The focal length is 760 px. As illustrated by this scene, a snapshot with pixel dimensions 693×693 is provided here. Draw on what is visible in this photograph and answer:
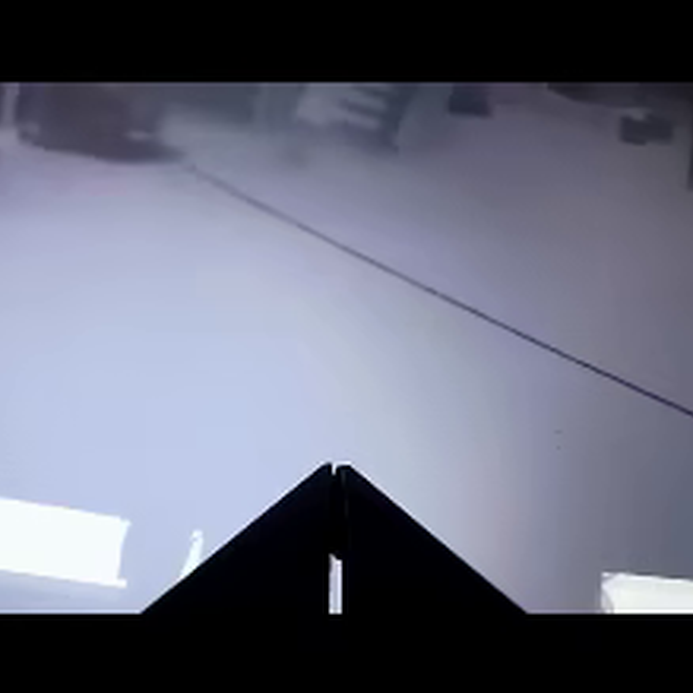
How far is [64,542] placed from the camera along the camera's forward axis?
1.467 feet

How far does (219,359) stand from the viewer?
48.1 centimetres

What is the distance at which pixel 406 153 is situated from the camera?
1.725 feet

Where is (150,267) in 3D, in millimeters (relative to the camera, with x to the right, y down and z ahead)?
(-125, -51, 482)

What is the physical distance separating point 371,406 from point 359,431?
0.019 meters

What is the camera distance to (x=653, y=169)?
0.568m

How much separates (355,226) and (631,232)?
20.5cm

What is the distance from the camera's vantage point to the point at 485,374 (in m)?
0.519

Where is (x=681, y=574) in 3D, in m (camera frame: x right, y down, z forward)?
(0.232, 0.158, 0.531)

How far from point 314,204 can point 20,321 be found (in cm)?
20.1

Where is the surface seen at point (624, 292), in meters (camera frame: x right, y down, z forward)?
(0.199, -0.038, 0.550)

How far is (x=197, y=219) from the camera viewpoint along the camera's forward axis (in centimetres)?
49.4

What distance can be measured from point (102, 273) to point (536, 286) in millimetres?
292

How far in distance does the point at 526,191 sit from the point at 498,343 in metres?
0.112

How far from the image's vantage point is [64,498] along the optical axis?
0.450m

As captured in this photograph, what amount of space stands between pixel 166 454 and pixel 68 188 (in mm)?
178

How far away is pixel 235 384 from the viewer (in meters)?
0.481

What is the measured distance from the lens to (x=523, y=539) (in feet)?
1.679
